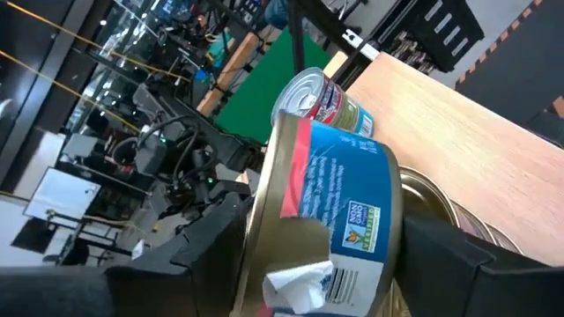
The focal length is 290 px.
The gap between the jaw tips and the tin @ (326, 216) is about 2.6 cm.
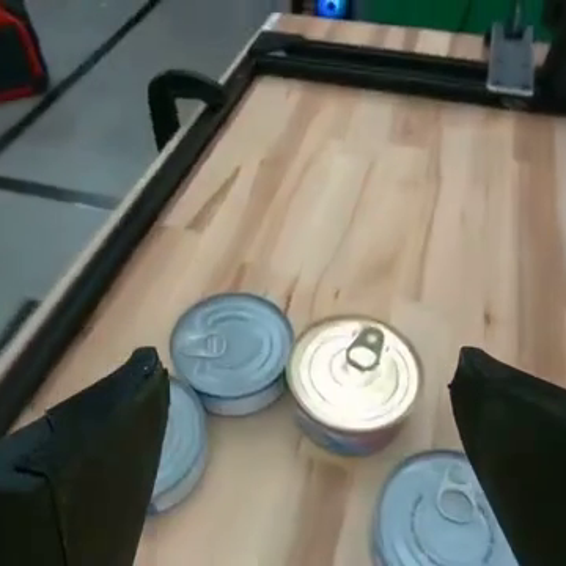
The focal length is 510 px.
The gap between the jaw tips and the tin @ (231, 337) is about 25.4 cm.
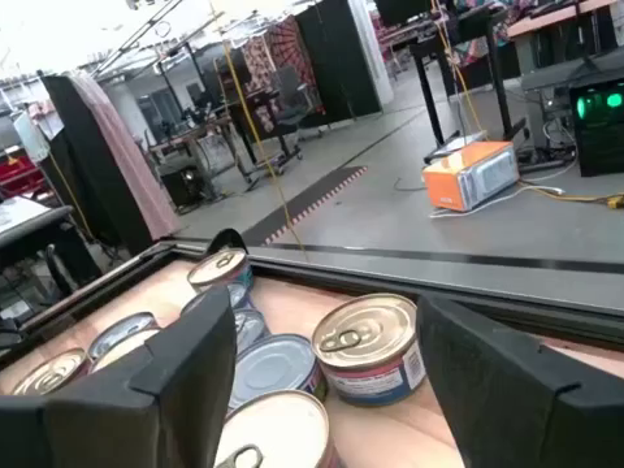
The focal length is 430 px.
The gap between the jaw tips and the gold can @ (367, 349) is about 21.2 cm.
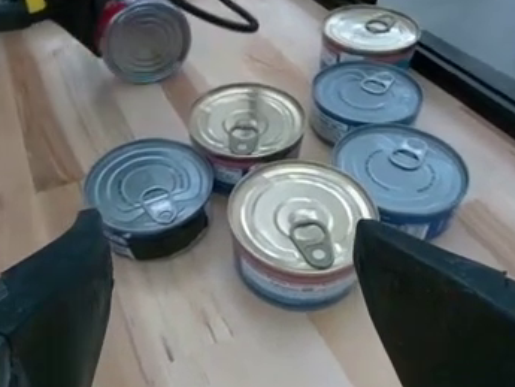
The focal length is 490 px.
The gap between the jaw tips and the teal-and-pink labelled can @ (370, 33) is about 37.8 cm.
